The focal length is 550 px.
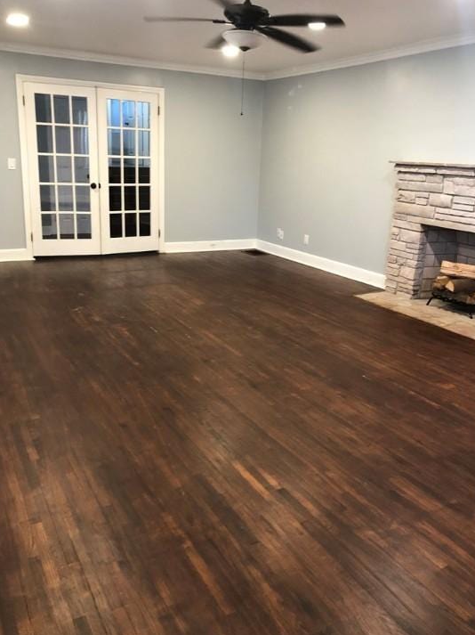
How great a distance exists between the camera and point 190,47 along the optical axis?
6.07 metres

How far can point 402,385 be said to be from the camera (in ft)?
12.1

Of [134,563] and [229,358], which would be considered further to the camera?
[229,358]

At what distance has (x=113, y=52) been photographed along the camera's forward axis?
6.57 metres

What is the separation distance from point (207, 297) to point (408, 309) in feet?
6.66

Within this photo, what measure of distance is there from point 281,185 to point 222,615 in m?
6.75

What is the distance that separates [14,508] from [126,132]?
5.94 metres

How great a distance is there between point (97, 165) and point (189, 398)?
15.6 ft

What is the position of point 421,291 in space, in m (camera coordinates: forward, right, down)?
(5.83, 1.97, -0.28)

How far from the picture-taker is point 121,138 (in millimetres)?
7204

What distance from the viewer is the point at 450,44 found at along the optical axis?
16.9 feet

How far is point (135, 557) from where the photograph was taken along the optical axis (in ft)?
6.67

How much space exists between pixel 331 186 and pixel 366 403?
418cm

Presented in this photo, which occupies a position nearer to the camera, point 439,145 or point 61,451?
point 61,451

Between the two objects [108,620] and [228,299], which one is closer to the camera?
[108,620]

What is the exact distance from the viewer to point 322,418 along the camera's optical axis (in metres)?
3.18

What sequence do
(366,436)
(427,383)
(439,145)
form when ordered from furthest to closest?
(439,145) > (427,383) > (366,436)

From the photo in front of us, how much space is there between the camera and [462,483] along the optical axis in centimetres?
258

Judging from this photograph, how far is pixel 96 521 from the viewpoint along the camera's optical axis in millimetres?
2226

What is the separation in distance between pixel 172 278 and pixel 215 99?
294 centimetres

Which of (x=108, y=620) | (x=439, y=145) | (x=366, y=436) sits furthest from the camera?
(x=439, y=145)

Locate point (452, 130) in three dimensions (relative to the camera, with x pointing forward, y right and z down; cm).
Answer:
(528, 209, -182)

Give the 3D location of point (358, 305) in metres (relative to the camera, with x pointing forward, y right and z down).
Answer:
(5.57, 1.24, -0.12)
